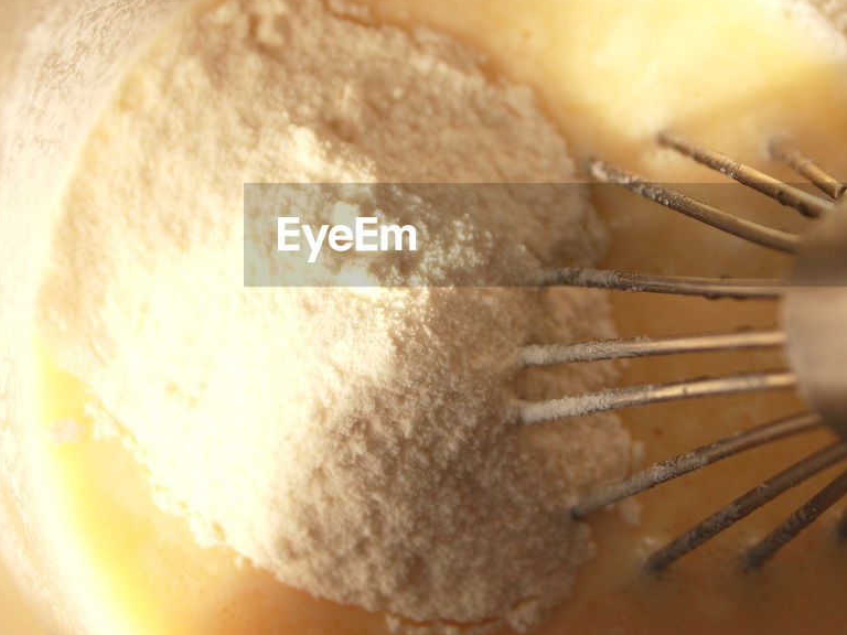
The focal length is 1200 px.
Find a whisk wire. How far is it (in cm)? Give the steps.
Location: (652, 394)
Opposite edges: (520, 413), (793, 377)
Apparent size = √((793 − 520)² + (413 − 377)²) = 275 px
True size ≈ 4.2 cm
Distance = focal length × true size ÷ apparent size = 1200 × 4.2 ÷ 275 = 18.3 cm
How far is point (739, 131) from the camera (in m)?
0.24
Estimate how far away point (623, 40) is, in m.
0.24
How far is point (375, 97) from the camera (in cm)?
22.1
